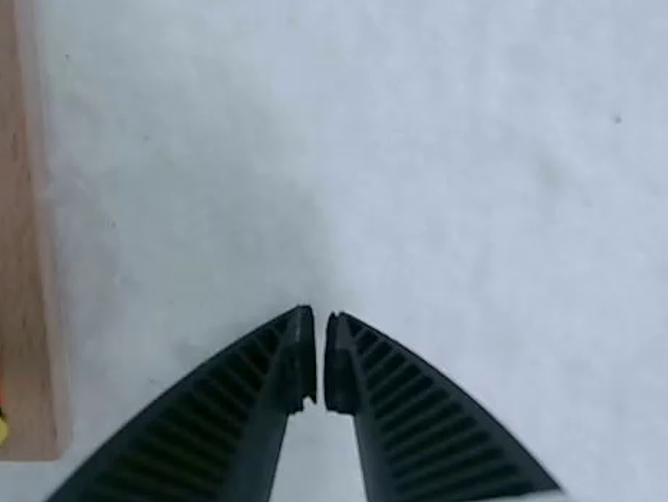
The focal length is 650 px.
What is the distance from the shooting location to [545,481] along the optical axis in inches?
3.33

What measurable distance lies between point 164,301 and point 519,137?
0.246 feet

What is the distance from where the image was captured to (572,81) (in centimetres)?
11.6

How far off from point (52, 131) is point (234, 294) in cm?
4.5

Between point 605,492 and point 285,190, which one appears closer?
point 285,190

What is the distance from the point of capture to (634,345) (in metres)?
0.13

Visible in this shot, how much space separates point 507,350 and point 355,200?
44 mm

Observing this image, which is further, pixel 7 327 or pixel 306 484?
pixel 306 484

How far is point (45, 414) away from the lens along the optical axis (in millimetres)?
127

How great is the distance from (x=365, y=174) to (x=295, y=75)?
0.072 feet

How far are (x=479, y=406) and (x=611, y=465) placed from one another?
6.1cm

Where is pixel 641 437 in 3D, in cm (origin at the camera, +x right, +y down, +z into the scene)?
(6.6, 4.0, 13.8)

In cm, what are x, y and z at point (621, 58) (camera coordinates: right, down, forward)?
(5.1, -3.4, 11.5)

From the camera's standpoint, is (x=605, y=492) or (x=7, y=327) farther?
(x=605, y=492)

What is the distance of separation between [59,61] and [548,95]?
0.09 metres

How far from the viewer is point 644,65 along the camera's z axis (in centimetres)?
11.5

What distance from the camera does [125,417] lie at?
13.7 cm

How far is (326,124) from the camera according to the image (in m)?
0.12

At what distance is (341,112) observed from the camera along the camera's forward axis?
0.12 m

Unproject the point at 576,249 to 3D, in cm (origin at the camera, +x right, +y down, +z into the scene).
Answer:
(4.7, 0.0, 12.6)

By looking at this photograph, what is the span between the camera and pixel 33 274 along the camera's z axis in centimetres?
11.9
